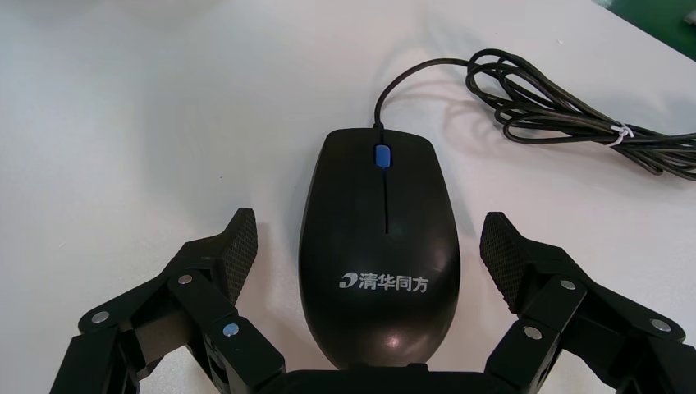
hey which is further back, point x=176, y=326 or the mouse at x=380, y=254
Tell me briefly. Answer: the mouse at x=380, y=254
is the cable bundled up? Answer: yes, it's looped and tied together.
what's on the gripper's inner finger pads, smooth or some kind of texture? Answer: a bumpy, grid-like texture
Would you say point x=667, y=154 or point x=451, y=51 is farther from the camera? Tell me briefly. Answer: Point x=451, y=51, by depth.
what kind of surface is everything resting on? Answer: it's all on a plain, smooth white surface.
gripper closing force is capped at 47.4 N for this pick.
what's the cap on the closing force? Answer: 47.4 N
